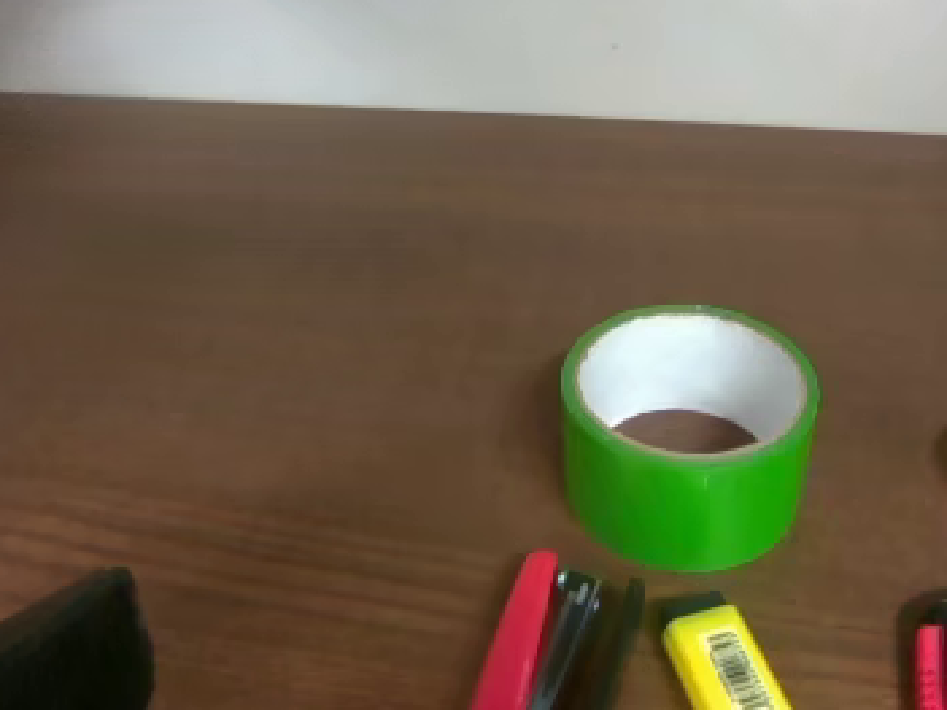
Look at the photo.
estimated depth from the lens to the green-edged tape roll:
0.279 m
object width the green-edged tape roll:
0.080 m
